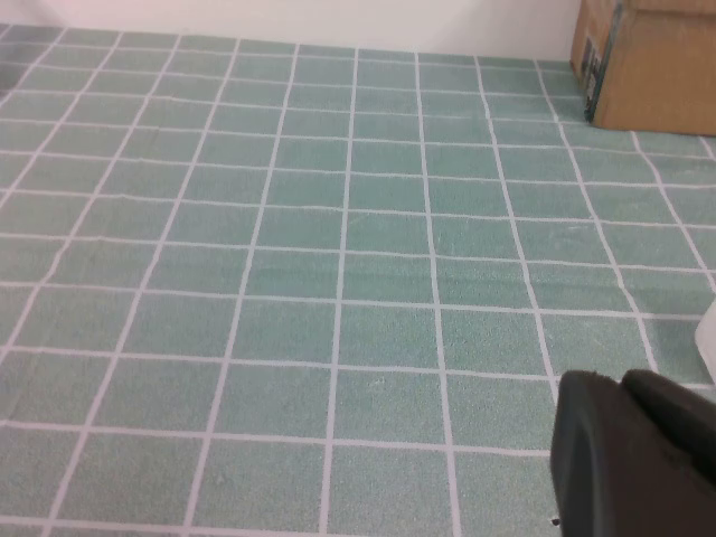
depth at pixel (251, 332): 31.6 cm
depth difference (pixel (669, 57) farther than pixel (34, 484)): 16.5 cm
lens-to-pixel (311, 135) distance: 44.9 cm
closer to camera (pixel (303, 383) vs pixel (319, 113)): pixel (303, 383)
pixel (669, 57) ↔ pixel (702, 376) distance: 22.1 cm
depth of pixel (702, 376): 30.1 cm
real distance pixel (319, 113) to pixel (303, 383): 24.1 cm
